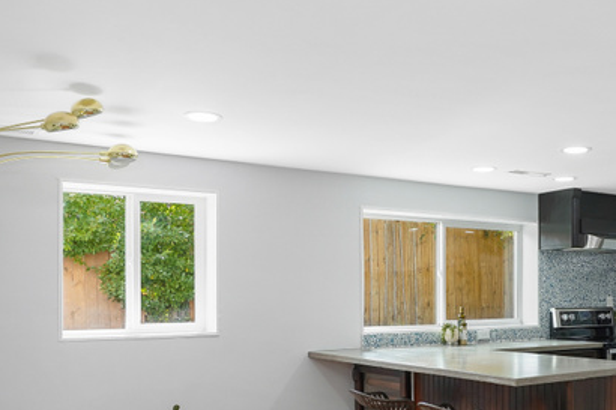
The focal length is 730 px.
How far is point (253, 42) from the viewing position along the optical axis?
265 centimetres

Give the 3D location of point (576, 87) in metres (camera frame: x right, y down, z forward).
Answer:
(1.12, -0.49, 3.02)

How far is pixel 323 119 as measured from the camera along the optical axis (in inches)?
145

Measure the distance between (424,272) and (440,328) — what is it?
0.46 metres

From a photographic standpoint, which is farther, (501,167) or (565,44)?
(501,167)

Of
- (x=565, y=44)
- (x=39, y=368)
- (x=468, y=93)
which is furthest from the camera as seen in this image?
(x=39, y=368)

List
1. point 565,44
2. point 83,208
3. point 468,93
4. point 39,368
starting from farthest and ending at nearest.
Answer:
1. point 83,208
2. point 39,368
3. point 468,93
4. point 565,44

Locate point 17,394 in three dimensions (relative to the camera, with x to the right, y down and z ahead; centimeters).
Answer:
(-156, 106, 421)

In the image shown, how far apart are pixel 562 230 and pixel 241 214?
2754mm

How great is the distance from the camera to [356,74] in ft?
9.70

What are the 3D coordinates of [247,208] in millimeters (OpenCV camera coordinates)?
(-372, 39, 4967)

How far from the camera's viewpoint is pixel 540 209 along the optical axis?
624 cm

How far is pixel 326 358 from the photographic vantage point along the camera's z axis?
4.90m

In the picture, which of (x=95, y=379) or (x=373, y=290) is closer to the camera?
(x=95, y=379)

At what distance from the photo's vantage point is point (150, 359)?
15.0 feet

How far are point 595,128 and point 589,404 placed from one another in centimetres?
143

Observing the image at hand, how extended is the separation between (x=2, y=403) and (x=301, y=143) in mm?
2158

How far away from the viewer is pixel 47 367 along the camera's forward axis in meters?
4.31

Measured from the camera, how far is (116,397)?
14.6ft

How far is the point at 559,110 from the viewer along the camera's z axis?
339cm

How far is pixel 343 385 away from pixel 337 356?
417 mm

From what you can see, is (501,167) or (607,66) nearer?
(607,66)

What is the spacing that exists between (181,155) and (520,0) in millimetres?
2973
